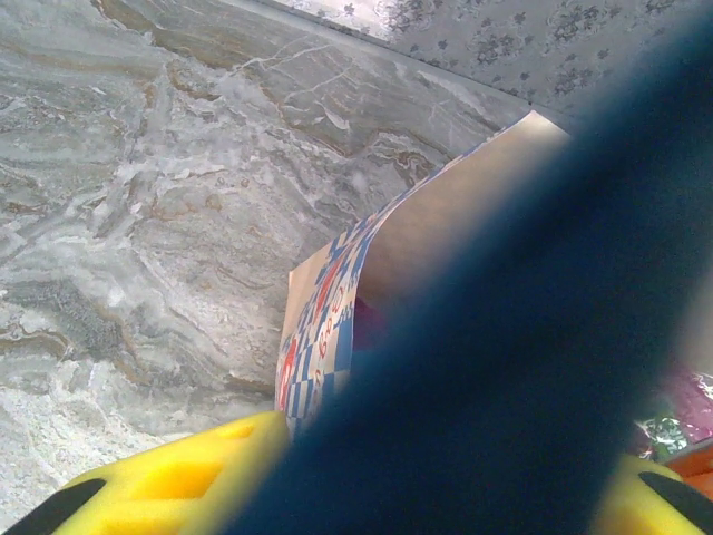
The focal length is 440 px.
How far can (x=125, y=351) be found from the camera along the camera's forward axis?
0.32m

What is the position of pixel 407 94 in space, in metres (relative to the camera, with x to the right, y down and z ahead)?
(0.051, -0.195, 0.490)

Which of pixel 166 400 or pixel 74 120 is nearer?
pixel 166 400

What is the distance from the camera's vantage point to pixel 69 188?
34.3 cm

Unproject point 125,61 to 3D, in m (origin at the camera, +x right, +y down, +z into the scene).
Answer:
(-0.213, -0.185, 0.389)

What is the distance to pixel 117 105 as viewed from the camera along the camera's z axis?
37.5 centimetres

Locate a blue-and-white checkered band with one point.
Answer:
(324, 334)

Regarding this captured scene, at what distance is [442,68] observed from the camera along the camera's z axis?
54.3 cm

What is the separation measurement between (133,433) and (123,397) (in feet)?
0.09

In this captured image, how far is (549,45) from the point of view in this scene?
496mm

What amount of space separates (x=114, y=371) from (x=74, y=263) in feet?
0.29

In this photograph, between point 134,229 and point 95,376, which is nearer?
point 95,376

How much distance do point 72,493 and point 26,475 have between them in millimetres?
306

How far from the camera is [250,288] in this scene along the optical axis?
1.210 ft

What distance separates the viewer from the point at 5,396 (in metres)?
0.29

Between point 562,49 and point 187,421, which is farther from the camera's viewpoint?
point 562,49

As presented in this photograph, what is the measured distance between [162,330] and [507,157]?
292 mm

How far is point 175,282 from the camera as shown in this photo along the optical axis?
1.148 feet
